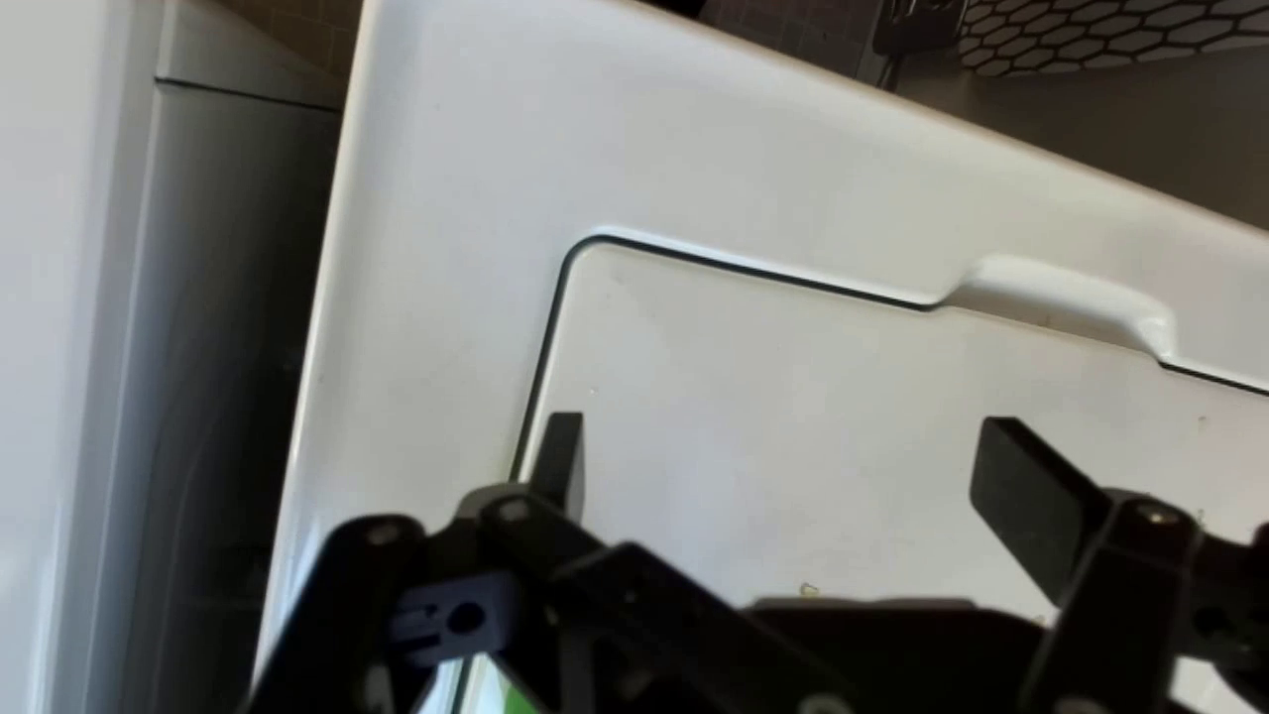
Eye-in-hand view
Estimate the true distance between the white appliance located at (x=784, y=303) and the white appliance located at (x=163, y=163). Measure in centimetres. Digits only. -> 24.4
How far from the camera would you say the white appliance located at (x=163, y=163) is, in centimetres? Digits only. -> 26.2
